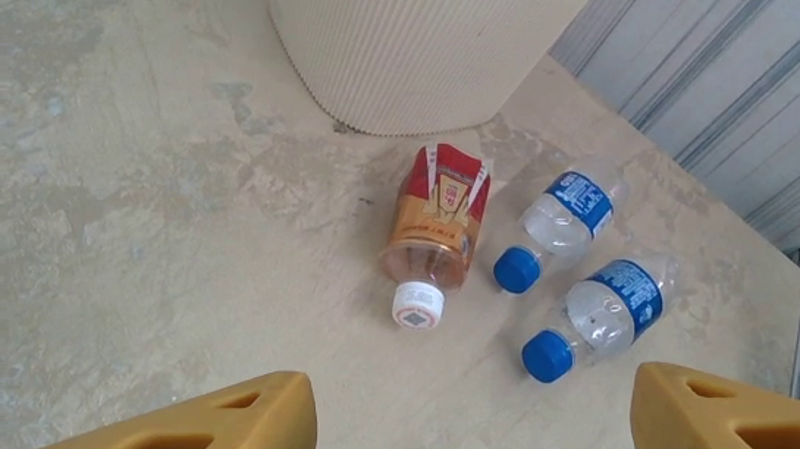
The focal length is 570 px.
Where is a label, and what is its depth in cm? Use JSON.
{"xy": [582, 197], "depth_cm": 45.3}
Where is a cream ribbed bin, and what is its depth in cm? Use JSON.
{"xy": [419, 6], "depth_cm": 37.6}
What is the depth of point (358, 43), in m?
0.403
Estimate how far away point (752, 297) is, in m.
0.571
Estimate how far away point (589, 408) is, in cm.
39.9
